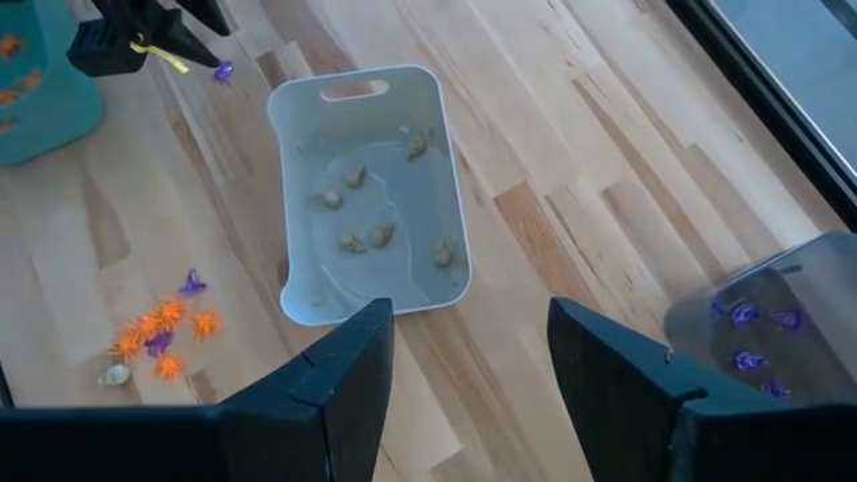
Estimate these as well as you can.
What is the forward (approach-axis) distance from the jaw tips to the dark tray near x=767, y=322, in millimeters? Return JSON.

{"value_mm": 235}

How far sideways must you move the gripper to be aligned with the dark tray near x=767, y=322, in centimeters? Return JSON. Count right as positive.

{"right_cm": 28.1}

